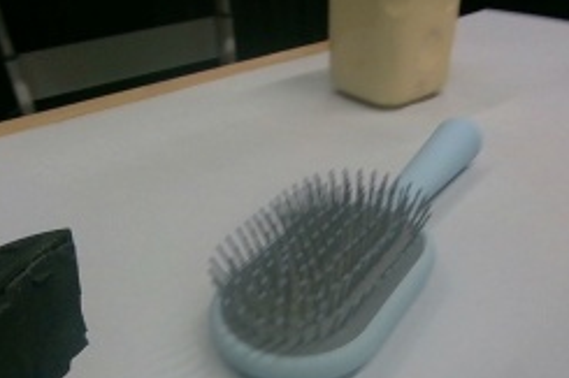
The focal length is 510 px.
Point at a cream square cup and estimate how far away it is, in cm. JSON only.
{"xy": [395, 24], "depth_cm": 37.2}
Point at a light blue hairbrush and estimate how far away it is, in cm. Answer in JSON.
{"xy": [335, 277], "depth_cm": 19.4}
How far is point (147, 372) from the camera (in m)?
0.201
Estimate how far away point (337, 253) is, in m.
0.203
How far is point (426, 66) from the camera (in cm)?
40.6
